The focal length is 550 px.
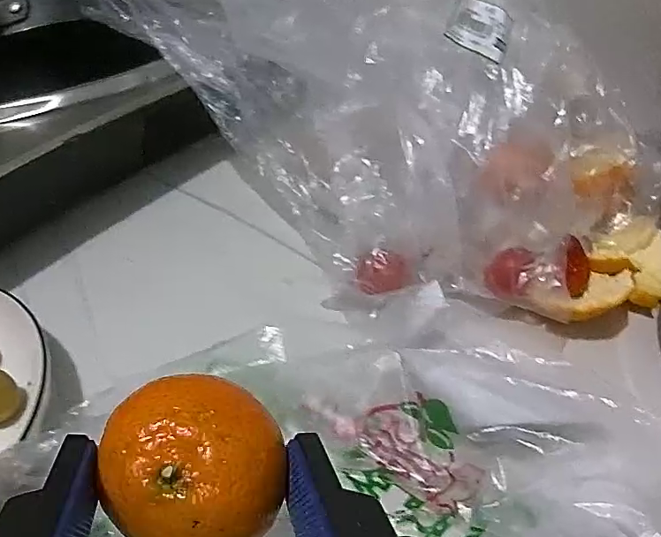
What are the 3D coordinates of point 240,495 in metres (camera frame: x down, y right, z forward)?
(0.045, -0.016, 0.100)

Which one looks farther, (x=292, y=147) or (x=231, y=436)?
(x=292, y=147)

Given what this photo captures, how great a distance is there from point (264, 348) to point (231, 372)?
1.7 centimetres

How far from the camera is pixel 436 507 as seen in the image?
198 millimetres

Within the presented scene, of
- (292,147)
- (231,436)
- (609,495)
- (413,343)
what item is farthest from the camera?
(292,147)

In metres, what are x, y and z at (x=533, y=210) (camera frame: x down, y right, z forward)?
(-0.031, 0.110, 0.278)

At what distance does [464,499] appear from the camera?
19.0 cm

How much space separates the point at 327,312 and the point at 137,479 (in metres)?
0.205

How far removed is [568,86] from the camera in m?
0.270

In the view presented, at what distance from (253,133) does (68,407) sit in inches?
8.33

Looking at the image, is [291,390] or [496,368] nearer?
[496,368]

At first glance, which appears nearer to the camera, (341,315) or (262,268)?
(341,315)

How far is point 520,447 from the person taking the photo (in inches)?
7.35

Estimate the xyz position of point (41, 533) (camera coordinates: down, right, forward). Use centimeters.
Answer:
(4.4, -4.5, 7.2)

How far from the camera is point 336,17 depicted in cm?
25.6

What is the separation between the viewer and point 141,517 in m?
0.095

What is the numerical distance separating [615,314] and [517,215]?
103mm

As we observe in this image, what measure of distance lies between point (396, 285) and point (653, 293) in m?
0.175

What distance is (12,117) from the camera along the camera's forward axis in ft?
1.029

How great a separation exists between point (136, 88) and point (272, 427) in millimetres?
311

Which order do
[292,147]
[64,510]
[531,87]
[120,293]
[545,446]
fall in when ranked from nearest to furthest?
[64,510], [545,446], [531,87], [120,293], [292,147]

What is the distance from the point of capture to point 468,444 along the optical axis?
0.633 ft

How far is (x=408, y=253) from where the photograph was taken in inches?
11.27
